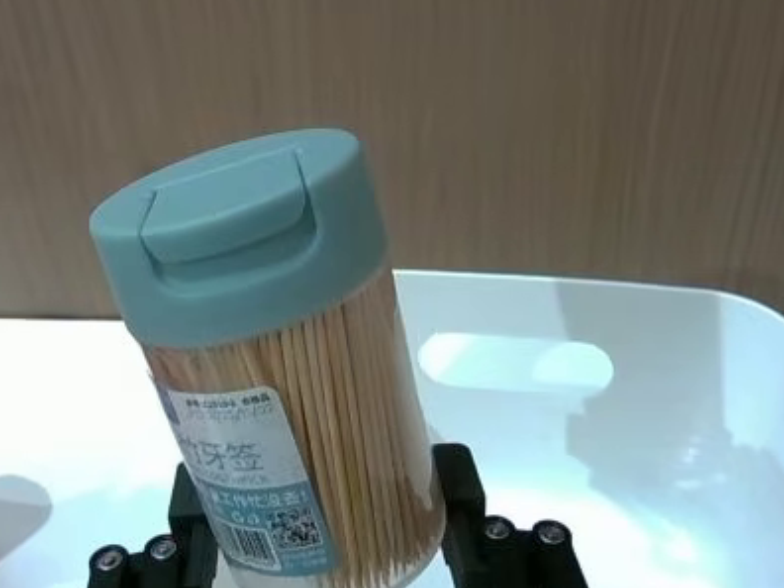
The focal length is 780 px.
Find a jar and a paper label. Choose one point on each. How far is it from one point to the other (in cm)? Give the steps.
Jar: pixel (242, 254), depth ~ 10.8 cm
Paper label: pixel (234, 434), depth ~ 11.8 cm
Offset across the image ~ 2.8 cm
Depth offset = 11.8 - 10.8 = 1.0 cm
Distance = sqrt(offset across the image**2 + depth offset**2) = sqrt(2.8**2 + 1.0**2) = 3.0 cm
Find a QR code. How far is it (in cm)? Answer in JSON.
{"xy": [295, 531], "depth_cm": 12.6}
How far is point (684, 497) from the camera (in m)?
0.335
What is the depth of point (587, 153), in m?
0.403
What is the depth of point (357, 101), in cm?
40.3
